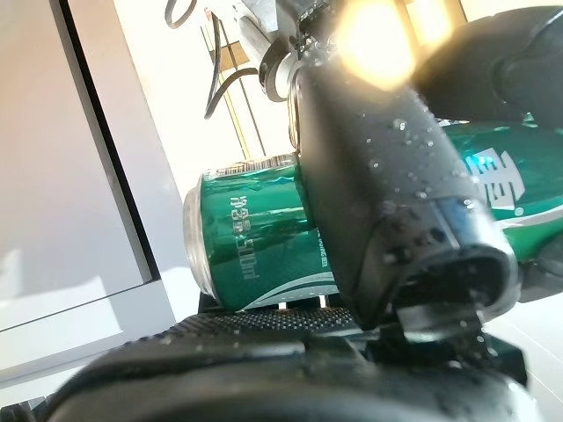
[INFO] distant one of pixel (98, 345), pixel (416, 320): pixel (98, 345)
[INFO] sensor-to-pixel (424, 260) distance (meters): 0.042
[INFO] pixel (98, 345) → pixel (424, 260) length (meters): 0.368
